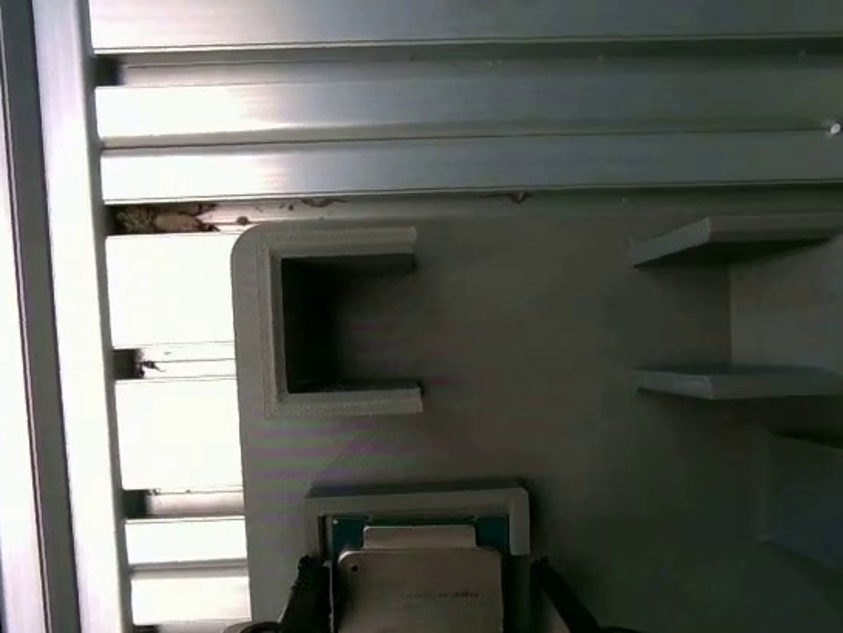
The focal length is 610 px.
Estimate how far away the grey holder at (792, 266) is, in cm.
12.9
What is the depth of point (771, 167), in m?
0.170
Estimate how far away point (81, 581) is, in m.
0.174
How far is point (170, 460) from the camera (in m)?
0.173
